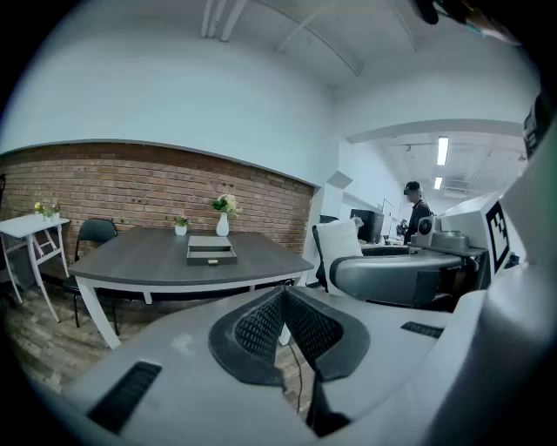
### What distance separates the spot at (274, 144) from the camera?
1.193m

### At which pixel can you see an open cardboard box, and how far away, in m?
Not visible

### Tell me if the spot at (269, 163) is nearer to the camera than 2m. Write 1 for yes and 0 for no.
1

